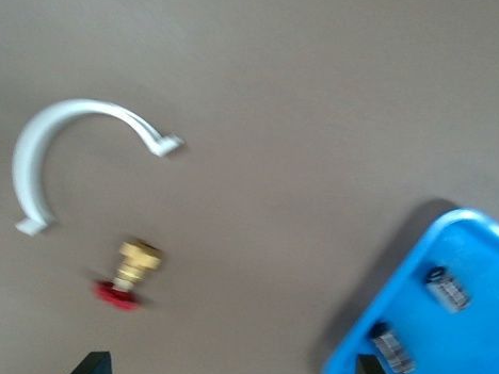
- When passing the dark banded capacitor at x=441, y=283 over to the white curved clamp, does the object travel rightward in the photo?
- no
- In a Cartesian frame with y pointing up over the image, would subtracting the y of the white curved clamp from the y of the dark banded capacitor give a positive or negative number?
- negative
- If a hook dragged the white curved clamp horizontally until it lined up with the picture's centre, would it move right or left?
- right
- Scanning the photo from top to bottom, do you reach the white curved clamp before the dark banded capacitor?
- yes
